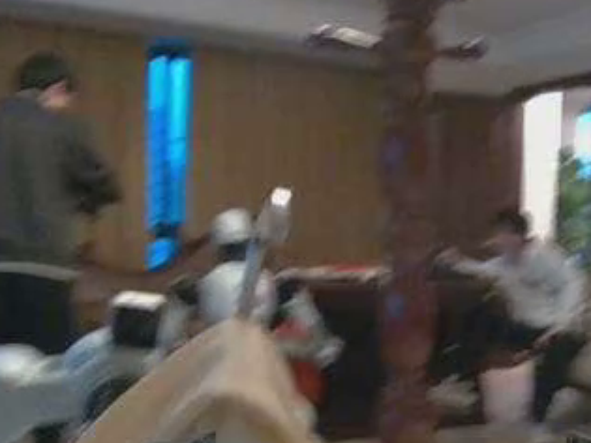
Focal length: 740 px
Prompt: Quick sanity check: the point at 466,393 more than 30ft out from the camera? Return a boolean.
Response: false

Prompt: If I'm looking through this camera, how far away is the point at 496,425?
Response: about 12.6ft

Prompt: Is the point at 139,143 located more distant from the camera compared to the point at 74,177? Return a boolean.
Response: true

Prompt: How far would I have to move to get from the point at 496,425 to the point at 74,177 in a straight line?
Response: about 8.2ft

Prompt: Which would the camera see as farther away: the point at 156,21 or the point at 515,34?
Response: the point at 515,34

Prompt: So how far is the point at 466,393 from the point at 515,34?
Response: about 9.1ft

